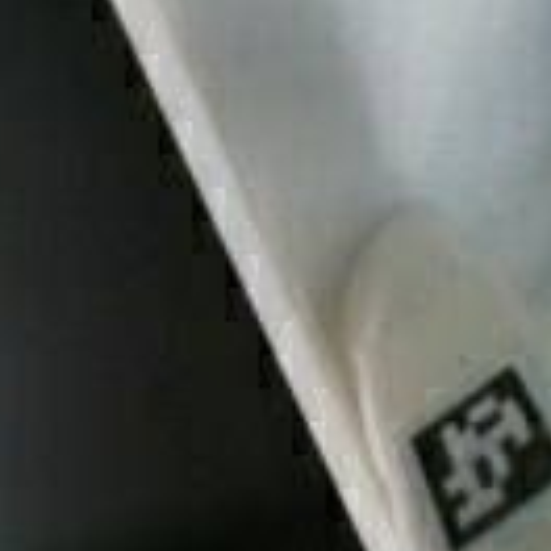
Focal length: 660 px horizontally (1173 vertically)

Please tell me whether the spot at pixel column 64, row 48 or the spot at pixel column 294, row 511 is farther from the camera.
the spot at pixel column 294, row 511
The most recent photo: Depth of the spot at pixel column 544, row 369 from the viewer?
120 mm
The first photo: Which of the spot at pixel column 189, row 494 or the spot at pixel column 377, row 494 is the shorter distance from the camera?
the spot at pixel column 377, row 494
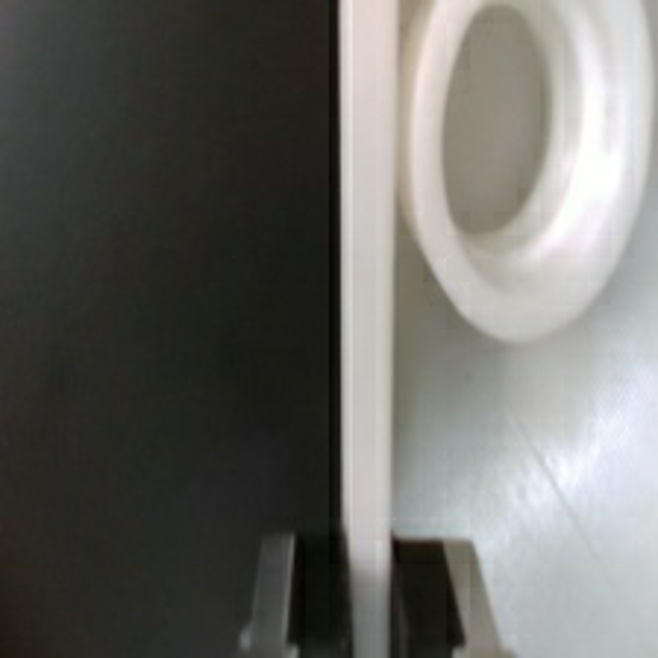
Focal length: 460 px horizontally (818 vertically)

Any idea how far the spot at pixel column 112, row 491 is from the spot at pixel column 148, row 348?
21 mm
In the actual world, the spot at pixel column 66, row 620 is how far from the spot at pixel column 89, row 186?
58 mm
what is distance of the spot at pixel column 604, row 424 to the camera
88 mm
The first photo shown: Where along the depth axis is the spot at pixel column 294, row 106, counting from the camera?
160 mm
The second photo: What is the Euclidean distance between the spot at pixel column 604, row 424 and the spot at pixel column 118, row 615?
107 mm
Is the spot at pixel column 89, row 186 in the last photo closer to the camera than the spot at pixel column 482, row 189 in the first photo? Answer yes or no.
yes
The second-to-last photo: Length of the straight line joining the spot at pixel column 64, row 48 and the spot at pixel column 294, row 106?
54 mm
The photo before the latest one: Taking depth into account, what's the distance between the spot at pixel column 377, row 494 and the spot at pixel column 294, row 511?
38 mm
